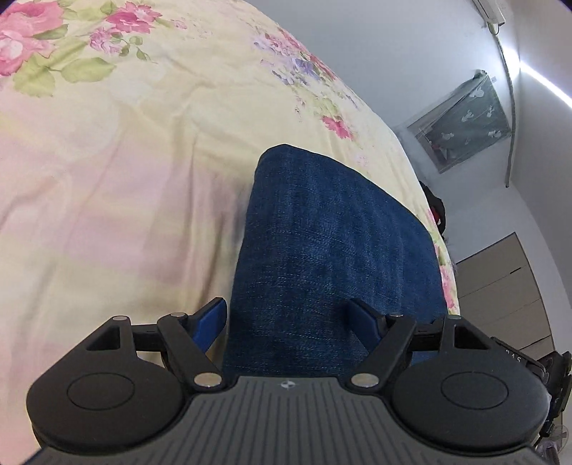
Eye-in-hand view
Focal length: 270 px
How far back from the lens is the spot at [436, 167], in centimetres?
258.1 cm.

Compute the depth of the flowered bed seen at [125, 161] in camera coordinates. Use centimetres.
16.3 cm.

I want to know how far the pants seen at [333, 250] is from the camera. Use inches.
6.6 in.

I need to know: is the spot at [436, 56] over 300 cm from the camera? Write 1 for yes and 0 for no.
0

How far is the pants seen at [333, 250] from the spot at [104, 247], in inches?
5.6 in.

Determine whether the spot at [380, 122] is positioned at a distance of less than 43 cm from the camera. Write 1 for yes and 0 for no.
0

